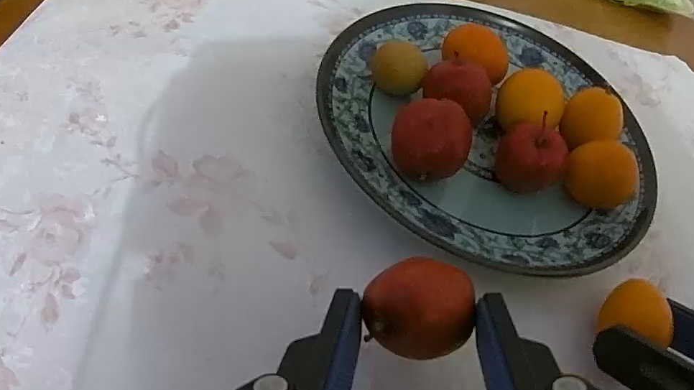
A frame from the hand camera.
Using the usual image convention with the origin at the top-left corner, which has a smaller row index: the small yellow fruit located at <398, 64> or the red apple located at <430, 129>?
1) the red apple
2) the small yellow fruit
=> 2)
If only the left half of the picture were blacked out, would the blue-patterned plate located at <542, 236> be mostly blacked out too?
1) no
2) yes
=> 1)
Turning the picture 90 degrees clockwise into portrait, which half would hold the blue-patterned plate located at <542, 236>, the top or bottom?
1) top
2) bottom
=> 2)
